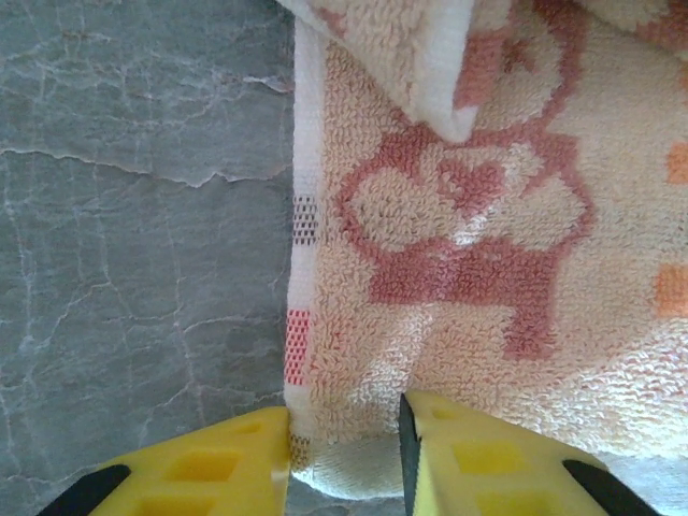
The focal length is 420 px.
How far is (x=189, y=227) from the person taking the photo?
0.311ft

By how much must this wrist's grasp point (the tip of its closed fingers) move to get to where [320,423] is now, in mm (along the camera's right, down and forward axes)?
(-5, 1, -3)

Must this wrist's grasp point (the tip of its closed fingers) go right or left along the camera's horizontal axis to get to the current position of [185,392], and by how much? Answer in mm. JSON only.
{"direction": "left", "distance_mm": 37}

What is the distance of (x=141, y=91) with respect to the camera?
9.3cm

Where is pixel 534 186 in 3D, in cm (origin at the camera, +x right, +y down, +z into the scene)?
(4.2, -1.6, 9.0)

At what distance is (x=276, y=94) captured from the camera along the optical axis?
92 mm

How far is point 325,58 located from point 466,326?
0.214 ft

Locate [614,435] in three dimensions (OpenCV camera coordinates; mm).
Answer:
(59, 38, 90)

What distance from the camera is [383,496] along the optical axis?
94 mm

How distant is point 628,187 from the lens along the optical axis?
9.1cm

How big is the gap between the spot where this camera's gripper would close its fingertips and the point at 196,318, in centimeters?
4.0

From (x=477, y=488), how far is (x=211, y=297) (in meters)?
0.066

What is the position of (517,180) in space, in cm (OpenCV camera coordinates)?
(3.8, -1.7, 9.0)

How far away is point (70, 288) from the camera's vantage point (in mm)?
97

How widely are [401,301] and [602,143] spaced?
2.21 inches

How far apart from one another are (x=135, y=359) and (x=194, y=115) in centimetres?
5.7

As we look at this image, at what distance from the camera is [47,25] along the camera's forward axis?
0.302 feet

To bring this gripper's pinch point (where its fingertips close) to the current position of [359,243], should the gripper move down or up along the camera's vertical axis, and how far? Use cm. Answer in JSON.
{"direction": "up", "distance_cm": 3.8}

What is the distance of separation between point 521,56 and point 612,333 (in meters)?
0.063

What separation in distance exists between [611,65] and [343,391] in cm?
9.1

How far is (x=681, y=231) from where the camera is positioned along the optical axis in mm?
90

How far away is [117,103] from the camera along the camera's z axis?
0.093 metres
